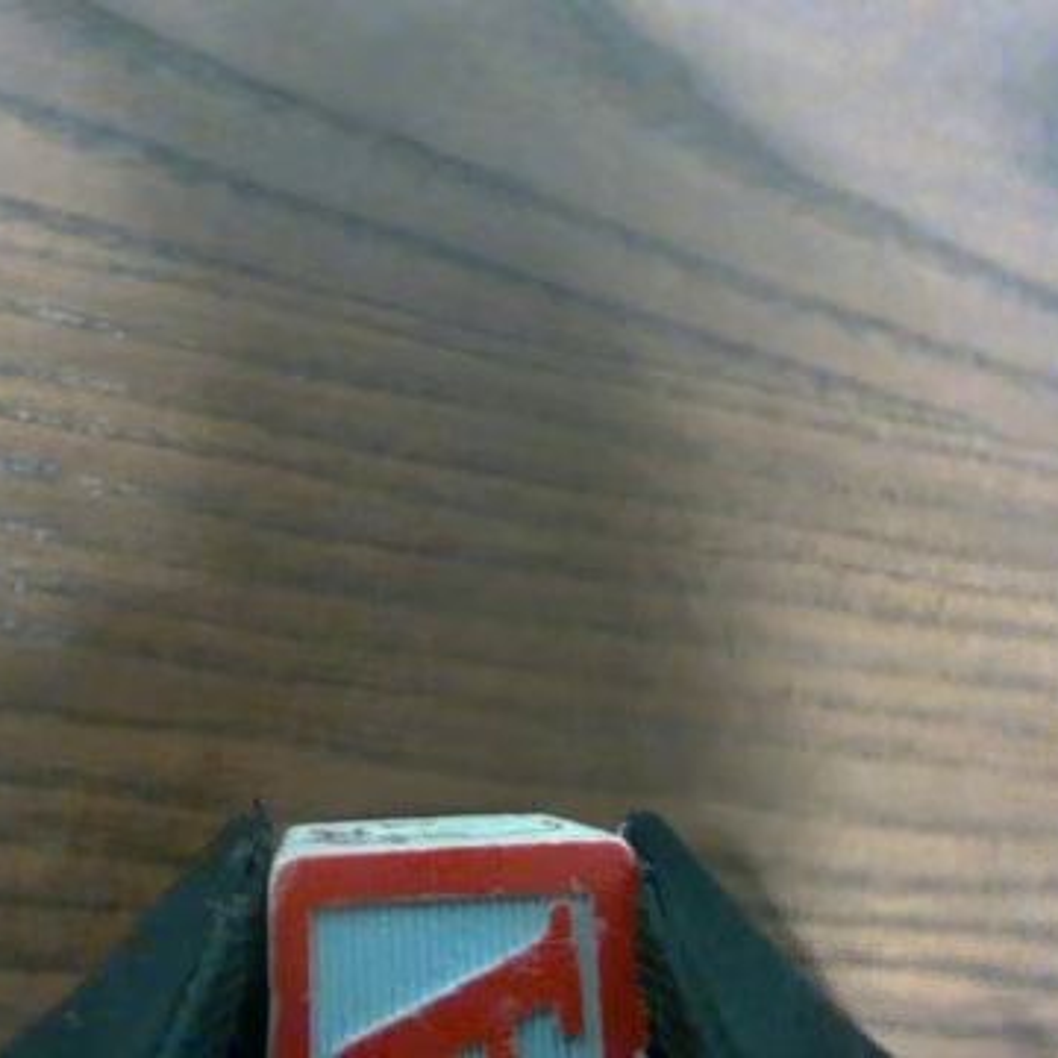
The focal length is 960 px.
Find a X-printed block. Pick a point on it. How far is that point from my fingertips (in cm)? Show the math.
Where the fingertips would meet: at (435, 868), depth ≈ 9.5 cm
X-printed block: at (448, 921), depth ≈ 7.4 cm
Ahead = object depth − fingertip depth = 7.4 − 9.5 = -2.1 cm
Right of the fingertips ≈ 0.1 cm
Down from the fingertips ≈ -0.3 cm
Straight-line distance = √(ahead² + right² + down²) = √((-2.1)² + 0.1² + (-0.3)²) = 2.1 cm
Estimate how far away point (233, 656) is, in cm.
10.7
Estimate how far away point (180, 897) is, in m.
0.074
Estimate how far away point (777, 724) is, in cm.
12.3
